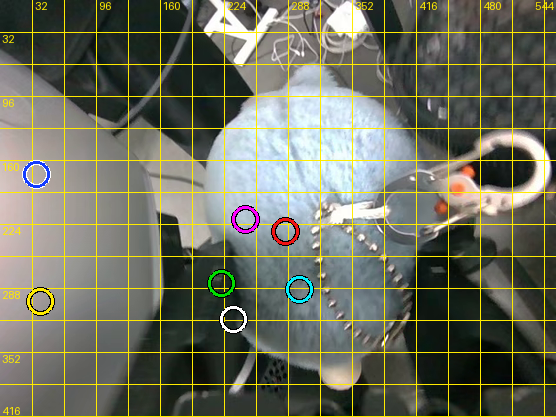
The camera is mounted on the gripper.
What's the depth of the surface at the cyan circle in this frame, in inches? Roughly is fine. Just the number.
3
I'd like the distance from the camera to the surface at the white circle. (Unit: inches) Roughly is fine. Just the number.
3
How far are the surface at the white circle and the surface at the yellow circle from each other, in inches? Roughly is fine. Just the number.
2
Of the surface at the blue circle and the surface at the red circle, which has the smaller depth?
surface at the red circle
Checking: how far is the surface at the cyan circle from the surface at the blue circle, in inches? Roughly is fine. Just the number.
4
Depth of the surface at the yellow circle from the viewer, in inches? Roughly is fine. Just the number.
4
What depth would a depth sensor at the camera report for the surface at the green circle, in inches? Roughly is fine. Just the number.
3
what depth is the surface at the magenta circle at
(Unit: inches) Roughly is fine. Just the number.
3
